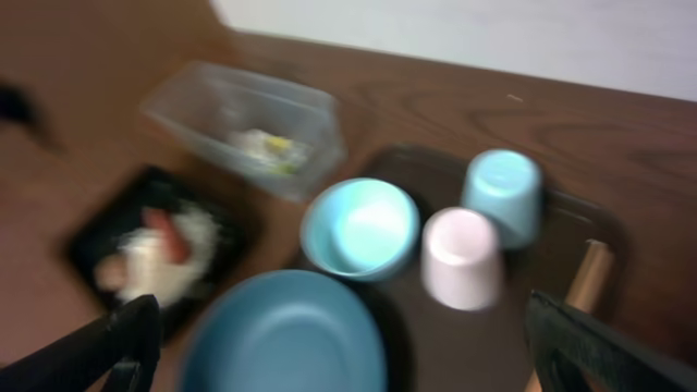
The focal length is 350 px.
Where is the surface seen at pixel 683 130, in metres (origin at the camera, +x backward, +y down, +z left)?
(-0.391, -0.072, -0.377)

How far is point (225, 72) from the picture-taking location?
0.57 metres

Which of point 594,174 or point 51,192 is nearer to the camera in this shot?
point 594,174

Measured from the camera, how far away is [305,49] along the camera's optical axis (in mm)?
733

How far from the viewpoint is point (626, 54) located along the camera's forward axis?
415mm

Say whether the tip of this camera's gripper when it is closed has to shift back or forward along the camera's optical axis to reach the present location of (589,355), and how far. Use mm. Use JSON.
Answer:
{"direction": "back", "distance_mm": 30}

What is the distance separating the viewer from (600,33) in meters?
0.41

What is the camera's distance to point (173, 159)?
2.054 feet

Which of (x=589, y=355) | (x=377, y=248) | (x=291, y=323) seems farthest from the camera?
(x=377, y=248)

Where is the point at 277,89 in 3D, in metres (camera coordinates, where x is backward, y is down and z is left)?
(-0.515, -0.153, 0.099)

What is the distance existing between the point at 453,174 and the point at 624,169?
18.0 centimetres

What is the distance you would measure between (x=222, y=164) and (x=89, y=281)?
9.48 inches

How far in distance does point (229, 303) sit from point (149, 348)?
0.32m

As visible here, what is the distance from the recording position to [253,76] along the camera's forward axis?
1.756 feet

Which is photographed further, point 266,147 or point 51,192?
point 51,192

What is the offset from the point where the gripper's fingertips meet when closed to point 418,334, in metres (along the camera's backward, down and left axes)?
(-0.245, 0.101, -0.071)

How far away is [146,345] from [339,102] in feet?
1.80

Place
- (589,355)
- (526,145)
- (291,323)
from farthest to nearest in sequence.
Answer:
(526,145) → (291,323) → (589,355)

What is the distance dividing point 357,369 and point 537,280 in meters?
0.19

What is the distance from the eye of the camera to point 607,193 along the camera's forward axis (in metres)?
0.37

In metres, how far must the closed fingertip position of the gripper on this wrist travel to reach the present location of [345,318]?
0.26

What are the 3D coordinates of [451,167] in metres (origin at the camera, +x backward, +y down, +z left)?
(-0.443, -0.034, -0.133)

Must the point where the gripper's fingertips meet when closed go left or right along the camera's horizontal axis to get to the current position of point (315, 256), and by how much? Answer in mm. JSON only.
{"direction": "left", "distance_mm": 32}

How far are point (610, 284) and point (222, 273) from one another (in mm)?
417

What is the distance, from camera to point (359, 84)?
24.01 inches

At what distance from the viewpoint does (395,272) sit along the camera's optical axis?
1.263 ft

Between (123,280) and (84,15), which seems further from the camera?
(84,15)
